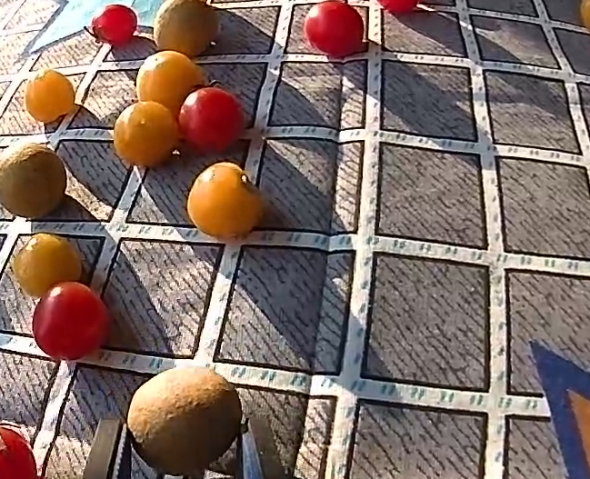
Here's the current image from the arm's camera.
Tell me which of pixel (40, 428) and pixel (171, 295) is more distant from the lens. Use a full sentence. Checking pixel (40, 428) against pixel (171, 295), the farther from the camera turns out to be pixel (171, 295).
Of the two, pixel (215, 5) and pixel (291, 384), which is closest to the camera? Use a full sentence. Depth-wise, of pixel (215, 5) and pixel (291, 384), the nearer is pixel (291, 384).
Pixel (40, 428) from pixel (171, 295), distance? Use a full sentence. Measured point to point, pixel (40, 428) and pixel (171, 295) are 5.3cm apart.
please estimate depth for pixel (506, 374)
Use a full sentence. From the viewpoint of this photo, pixel (506, 374) is 13.7cm away.
Could you estimate how far pixel (195, 96) is from the camera? Use a full sentence. Pixel (195, 96) is at a depth of 17.6cm.
Is pixel (27, 95) more distant from the camera than 40cm? Answer yes or no. no
How long would a straight line from pixel (215, 5) to pixel (27, 95) be? Use a full sentence. Pixel (27, 95) lies at a distance from pixel (215, 5) of about 9.7cm.
Estimate the distance that separates pixel (291, 384) and pixel (195, 96). Use a full sentence. The estimated distance from pixel (195, 96) to pixel (291, 384) is 9.6cm.
